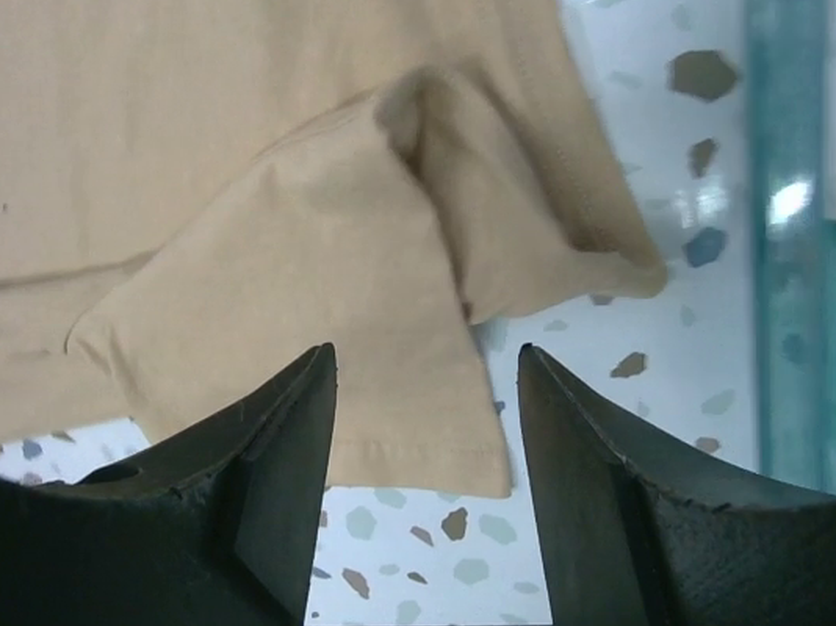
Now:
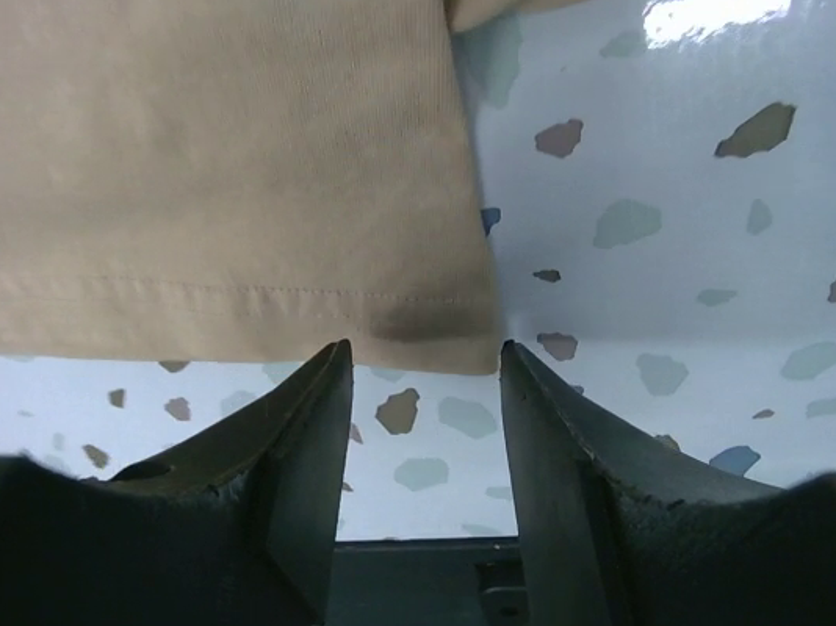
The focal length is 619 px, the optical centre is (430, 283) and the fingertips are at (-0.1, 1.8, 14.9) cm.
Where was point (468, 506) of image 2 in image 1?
[504, 598]
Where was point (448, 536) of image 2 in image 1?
[491, 623]
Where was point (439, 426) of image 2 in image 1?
[480, 535]
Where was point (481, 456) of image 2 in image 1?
[509, 558]
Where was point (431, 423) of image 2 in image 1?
[475, 532]
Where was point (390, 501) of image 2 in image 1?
[452, 593]
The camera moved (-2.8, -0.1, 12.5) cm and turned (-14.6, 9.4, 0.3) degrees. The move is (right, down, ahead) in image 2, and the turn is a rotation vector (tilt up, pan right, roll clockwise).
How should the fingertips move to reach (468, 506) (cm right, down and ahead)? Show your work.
In image 1: (504, 598)
Lens distortion: small
Without the rotation = (504, 598) rotated by (14.6, -9.4, -0.3) degrees = (401, 417)
Parallax in y = 417 − 506 = -89 px
Pixels from centre = 417 − 283 = 134 px
Depth = (focal length × move down − pixels from centre × move ahead) ÷ parallax = (619 × (-0.1) − 134 × 12.5) ÷ (-89) = (-61.9 − 1675) ÷ (-89) = -1736.9 ÷ (-89) = 19.5 cm
Right of the camera = (x − centre x) × depth ÷ focal length = (468 − 430) × 19.5 ÷ 619 = 1.2 cm
Down from the camera = (y − centre y) × depth ÷ focal length = (506 − 283) × 19.5 ÷ 619 = 7.0 cm
Offset = (right, down, depth) − fingertips = (1.2, 7.0, 19.5) − (-0.1, 1.8, 14.9) = (1.3, 5.2, 4.6) cm
Between the fingers? no
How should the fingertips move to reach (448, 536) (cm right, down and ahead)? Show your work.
In image 1: (491, 623)
Lens distortion: small
Without the rotation = (491, 623) rotated by (14.6, -9.4, -0.3) degrees = (389, 439)
Parallax in y = 439 − 536 = -97 px
Pixels from centre = 439 − 283 = 156 px
Depth = (focal length × move down − pixels from centre × move ahead) ÷ parallax = (619 × (-0.1) − 156 × 12.5) ÷ (-97) = (-61.9 − 1950) ÷ (-97) = -2011.9 ÷ (-97) = 20.7 cm
Right of the camera = (x − centre x) × depth ÷ focal length = (448 − 430) × 20.7 ÷ 619 = 0.6 cm
Down from the camera = (y − centre y) × depth ÷ focal length = (536 − 283) × 20.7 ÷ 619 = 8.5 cm
Offset = (right, down, depth) − fingertips = (0.6, 8.5, 20.7) − (-0.1, 1.8, 14.9) = (0.7, 6.7, 5.8) cm
Between the fingers? no
